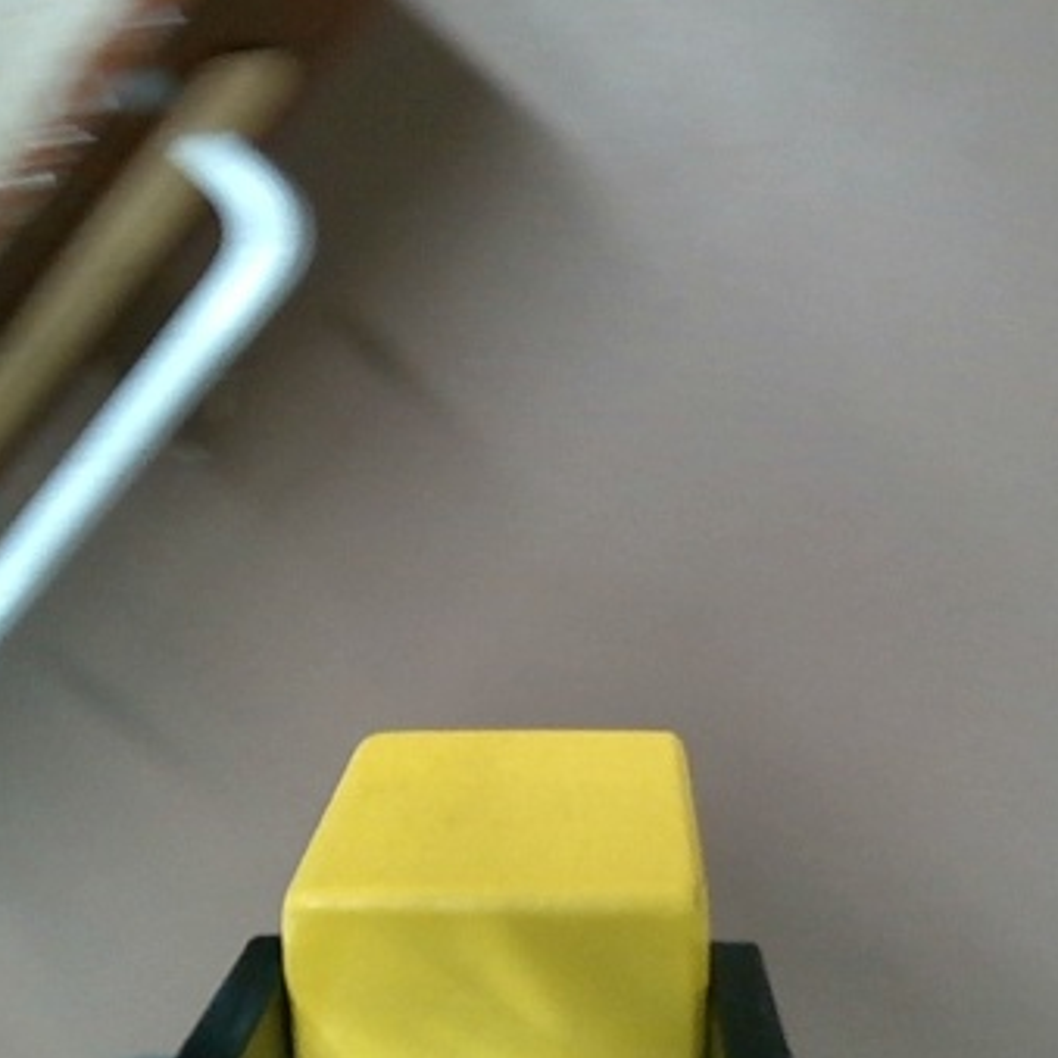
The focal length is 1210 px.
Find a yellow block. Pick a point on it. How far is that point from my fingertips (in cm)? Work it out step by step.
Where the fingertips would meet: at (511, 1009), depth ≈ 16.4 cm
Yellow block: at (497, 1018), depth ≈ 13.9 cm
Forward = object depth - fingertip depth = 13.9 - 16.4 = -2.5 cm
Right of the fingertips ≈ 0.0 cm
Down from the fingertips ≈ -0.8 cm
Distance = sqrt(forward^2 + right^2 + down^2) = sqrt((-2.5)^2 + 0.0^2 + (-0.8)^2) = 2.6 cm
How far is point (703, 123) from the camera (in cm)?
39.9
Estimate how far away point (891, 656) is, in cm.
41.6
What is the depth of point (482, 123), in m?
0.408
